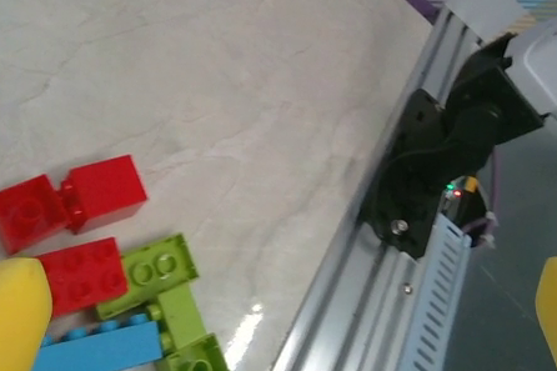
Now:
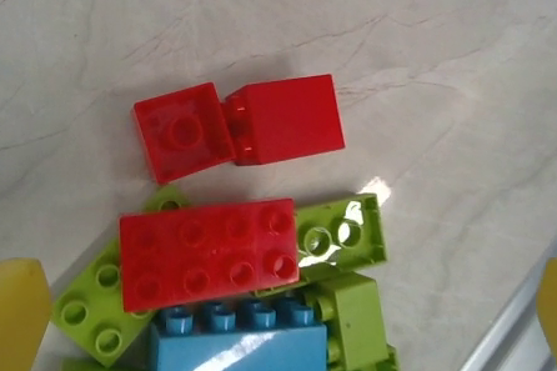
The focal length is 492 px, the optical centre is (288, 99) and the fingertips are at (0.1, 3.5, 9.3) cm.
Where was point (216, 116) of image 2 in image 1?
[52, 196]
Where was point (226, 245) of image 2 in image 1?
[69, 275]
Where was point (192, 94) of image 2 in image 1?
[31, 184]
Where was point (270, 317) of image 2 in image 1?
[112, 324]
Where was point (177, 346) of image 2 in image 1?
[44, 352]
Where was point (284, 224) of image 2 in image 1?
[110, 252]
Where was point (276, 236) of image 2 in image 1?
[107, 263]
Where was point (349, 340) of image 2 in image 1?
[174, 328]
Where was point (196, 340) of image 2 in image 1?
[57, 345]
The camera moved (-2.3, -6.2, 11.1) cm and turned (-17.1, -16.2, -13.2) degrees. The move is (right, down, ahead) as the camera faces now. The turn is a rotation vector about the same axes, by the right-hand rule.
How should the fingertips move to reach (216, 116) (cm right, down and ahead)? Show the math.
Same point in image 1: (52, 196)
Lens distortion: small
With the camera's turn undone = (52, 196) rotated by (17.1, 16.2, 13.2) degrees = (208, 10)
Disparity in y = 10 − 116 = -106 px
Pixels from centre = 10 − 99 = -89 px
Depth = (focal length × move down − pixels from centre × move ahead) ÷ disparity = (492 × (-6.2) − (-89) × 11.1) ÷ (-106) = (-3050.4 − (-987.9)) ÷ (-106) = -2062.5 ÷ (-106) = 19.5 cm
Right of the camera = (x − centre x) × depth ÷ focal length = (216 − 288) × 19.5 ÷ 492 = -2.9 cm
Down from the camera = (y − centre y) × depth ÷ focal length = (116 − 99) × 19.5 ÷ 492 = 0.7 cm
Offset = (right, down, depth) − fingertips = (-2.9, 0.7, 19.5) − (0.1, 3.5, 9.3) = (-3.0, -2.8, 10.2) cm
Between the fingers? no
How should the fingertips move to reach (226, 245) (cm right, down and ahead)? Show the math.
Same point in image 1: (69, 275)
Lens distortion: small
With the camera's turn undone = (69, 275) rotated by (17.1, 16.2, 13.2) degrees = (213, 82)
Disparity in y = 82 − 245 = -163 px
Pixels from centre = 82 − 99 = -17 px
Depth = (focal length × move down − pixels from centre × move ahead) ÷ disparity = (492 × (-6.2) − (-17) × 11.1) ÷ (-163) = (-3050.4 − (-188.7)) ÷ (-163) = -2861.7 ÷ (-163) = 17.6 cm
Right of the camera = (x − centre x) × depth ÷ focal length = (226 − 288) × 17.6 ÷ 492 = -2.2 cm
Down from the camera = (y − centre y) × depth ÷ focal length = (245 − 99) × 17.6 ÷ 492 = 5.2 cm
Offset = (right, down, depth) − fingertips = (-2.2, 5.2, 17.6) − (0.1, 3.5, 9.3) = (-2.3, 1.7, 8.3) cm
Between the fingers? no
